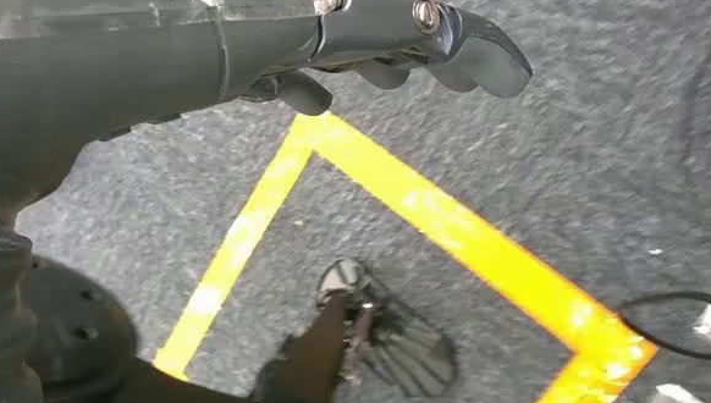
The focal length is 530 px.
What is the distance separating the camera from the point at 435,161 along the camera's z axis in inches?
27.97

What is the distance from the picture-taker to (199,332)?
0.909m

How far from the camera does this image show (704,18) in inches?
21.95

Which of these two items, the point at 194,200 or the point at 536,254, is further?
the point at 194,200

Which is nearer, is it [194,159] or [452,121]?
[452,121]

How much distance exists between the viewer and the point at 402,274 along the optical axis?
71.1 centimetres

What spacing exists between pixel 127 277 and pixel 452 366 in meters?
0.682

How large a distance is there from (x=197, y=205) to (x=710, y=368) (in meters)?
0.801

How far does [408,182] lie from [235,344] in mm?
397

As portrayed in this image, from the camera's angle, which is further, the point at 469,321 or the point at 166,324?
the point at 166,324

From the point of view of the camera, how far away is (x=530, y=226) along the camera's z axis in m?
0.628

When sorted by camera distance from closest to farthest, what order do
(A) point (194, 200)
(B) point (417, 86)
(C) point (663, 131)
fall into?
(C) point (663, 131)
(B) point (417, 86)
(A) point (194, 200)

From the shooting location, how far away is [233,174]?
917 millimetres

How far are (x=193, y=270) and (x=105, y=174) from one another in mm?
339

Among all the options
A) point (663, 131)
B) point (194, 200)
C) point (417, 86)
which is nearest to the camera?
point (663, 131)

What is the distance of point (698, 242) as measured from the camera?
530mm

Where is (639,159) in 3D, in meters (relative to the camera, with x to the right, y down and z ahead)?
(0.320, -0.048, 0.572)

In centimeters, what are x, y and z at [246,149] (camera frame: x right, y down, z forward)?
(-18.2, -8.7, 90.8)

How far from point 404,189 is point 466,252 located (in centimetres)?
12.6

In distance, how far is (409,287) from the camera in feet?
2.304

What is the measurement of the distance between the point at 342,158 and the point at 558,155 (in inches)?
12.41

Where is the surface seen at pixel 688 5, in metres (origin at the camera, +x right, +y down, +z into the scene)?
(0.372, -0.219, 0.569)

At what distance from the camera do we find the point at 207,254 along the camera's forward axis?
3.035 feet
